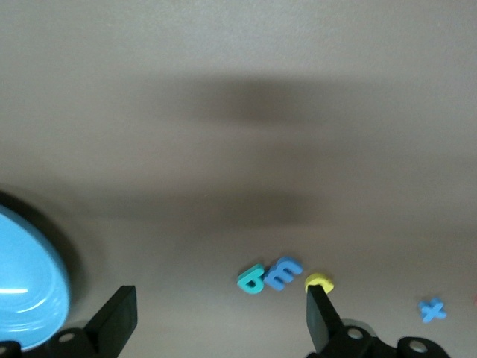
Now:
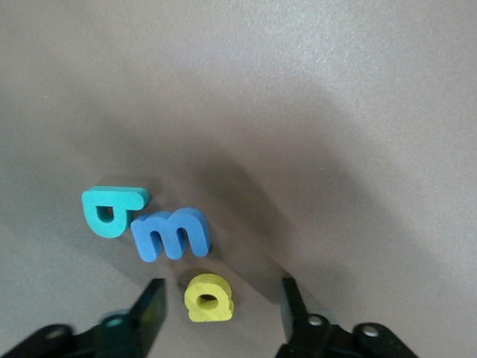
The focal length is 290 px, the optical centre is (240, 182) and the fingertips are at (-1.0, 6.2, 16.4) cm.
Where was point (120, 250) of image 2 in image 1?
[266, 293]
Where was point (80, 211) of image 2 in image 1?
[239, 289]
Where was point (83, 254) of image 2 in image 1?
[253, 304]
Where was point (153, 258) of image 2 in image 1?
[282, 287]
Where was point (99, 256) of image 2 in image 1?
[260, 301]
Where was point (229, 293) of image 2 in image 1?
[324, 277]
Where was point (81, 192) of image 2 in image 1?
[236, 282]
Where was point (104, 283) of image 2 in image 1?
[269, 308]
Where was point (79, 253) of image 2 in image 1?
[251, 305]
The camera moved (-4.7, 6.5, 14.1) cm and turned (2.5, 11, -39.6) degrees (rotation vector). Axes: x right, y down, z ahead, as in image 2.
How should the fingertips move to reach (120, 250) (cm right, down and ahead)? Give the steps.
Match in image 1: (266, 293)
Lens distortion: small
Without the rotation = (266, 293) rotated by (-2.5, -11, 39.6) degrees = (130, 282)
Shift in y = 282 - 250 = 32 px
Pixels from centre = 282 - 182 = 100 px
Depth = (focal length * move down - pixels from centre * move ahead) / shift = (290 * 6.5 - 100 * 14.1) / 32 = (1885 - 1410) / 32 = 475 / 32 = 14.8 cm
Right of the camera = (x - centre x) * depth / focal length = (120 - 240) * 14.8 / 290 = -6.1 cm
Down from the camera = (y - centre y) * depth / focal length = (250 - 182) * 14.8 / 290 = 3.5 cm
From the fingertips = (right, down, depth) - fingertips = (-6.1, 3.5, 14.8) - (-1.0, 6.2, 16.4) = (-5.1, -2.7, -1.6) cm
Would closing now pinch that exact spot? no
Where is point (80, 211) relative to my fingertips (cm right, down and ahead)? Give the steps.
Match in image 1: (239, 289)
Lens distortion: small
Without the rotation = (239, 289) rotated by (-2.5, -11, 39.6) degrees = (109, 262)
Shift in y = 262 - 211 = 51 px
Pixels from centre = 262 - 182 = 80 px
Depth = (focal length * move down - pixels from centre * move ahead) / shift = (290 * 6.5 - 80 * 14.1) / 51 = (1885 - 1128) / 51 = 757 / 51 = 14.8 cm
Right of the camera = (x - centre x) * depth / focal length = (80 - 240) * 14.8 / 290 = -8.2 cm
Down from the camera = (y - centre y) * depth / focal length = (211 - 182) * 14.8 / 290 = 1.5 cm
From the fingertips = (right, down, depth) - fingertips = (-8.2, 1.5, 14.8) - (-1.0, 6.2, 16.4) = (-7.2, -4.7, -1.6) cm
Would closing now pinch that exact spot? no
